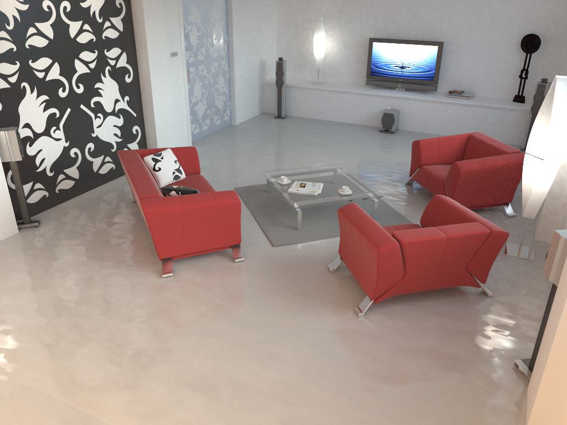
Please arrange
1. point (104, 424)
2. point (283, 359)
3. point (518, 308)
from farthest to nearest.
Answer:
point (518, 308) → point (283, 359) → point (104, 424)

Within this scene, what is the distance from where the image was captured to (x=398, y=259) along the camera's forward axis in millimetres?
3838

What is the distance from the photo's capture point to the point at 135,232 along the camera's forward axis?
5415 mm

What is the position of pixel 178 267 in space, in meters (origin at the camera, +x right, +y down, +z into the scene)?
(-1.02, 0.53, 4.75)

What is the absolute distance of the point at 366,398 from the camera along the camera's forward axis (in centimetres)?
329

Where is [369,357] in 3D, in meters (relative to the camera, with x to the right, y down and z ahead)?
(0.63, 1.08, 3.64)

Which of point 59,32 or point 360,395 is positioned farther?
point 59,32

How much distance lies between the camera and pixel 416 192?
652 centimetres

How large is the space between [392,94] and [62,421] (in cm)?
773

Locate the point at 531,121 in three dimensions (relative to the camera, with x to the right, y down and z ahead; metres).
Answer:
(4.02, -1.48, 7.97)

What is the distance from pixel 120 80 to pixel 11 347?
158 inches

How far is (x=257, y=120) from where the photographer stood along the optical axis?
9.81 m

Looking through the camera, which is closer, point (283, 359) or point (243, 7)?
point (283, 359)

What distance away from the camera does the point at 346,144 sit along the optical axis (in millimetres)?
8427

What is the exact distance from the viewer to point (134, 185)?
4.71 m

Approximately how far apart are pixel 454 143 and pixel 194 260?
12.3ft

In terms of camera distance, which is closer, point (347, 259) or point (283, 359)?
point (283, 359)

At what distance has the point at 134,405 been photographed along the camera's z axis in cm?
321

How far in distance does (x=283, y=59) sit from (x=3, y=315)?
7922 millimetres

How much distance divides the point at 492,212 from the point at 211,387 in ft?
13.7

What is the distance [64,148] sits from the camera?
5.96 m

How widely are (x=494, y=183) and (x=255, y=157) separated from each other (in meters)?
3.58

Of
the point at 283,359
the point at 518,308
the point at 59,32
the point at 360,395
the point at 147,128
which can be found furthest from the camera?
the point at 147,128
